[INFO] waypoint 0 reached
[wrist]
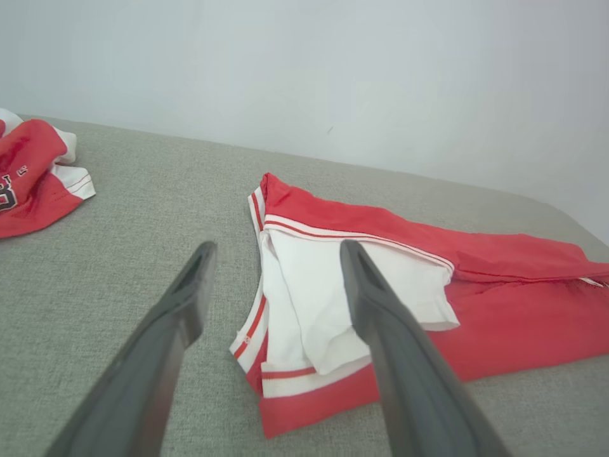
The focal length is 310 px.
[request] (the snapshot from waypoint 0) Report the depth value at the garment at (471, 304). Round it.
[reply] 25 centimeters
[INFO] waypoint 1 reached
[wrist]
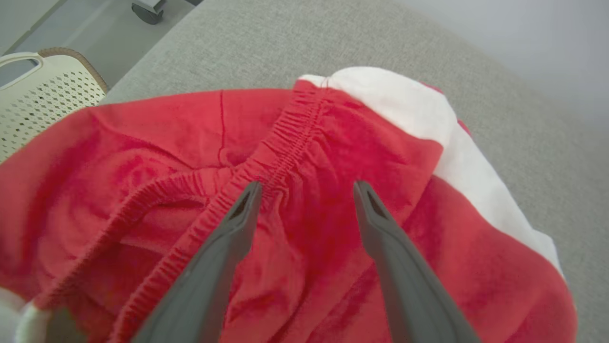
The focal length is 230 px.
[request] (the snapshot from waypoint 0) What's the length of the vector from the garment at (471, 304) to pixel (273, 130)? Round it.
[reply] 45 centimeters
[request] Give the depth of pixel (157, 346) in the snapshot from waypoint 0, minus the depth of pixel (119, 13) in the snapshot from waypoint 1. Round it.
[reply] -53 centimeters
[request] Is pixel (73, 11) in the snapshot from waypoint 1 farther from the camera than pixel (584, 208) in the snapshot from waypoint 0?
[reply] no
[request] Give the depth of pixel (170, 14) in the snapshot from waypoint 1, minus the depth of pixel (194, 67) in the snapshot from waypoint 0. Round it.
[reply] 11 centimeters
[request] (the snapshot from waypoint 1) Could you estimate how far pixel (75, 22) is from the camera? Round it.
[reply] 56 centimeters
